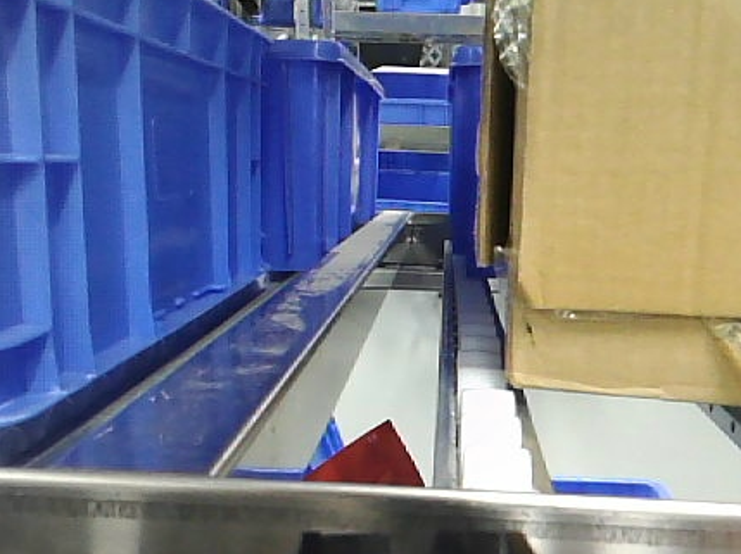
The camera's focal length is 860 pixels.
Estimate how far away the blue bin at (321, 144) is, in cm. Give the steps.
Physical size ≈ 16.6 cm
Endpoints: (318, 260), (324, 41)
Size in pixels = √((324 − 318)² + (260 − 41)²) = 219 px
Depth = focal length × physical size ÷ size in pixels = 860 × 16.6 ÷ 219 = 65.2 cm
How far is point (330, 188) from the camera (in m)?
0.73
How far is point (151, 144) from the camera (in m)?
0.39
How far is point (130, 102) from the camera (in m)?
0.35
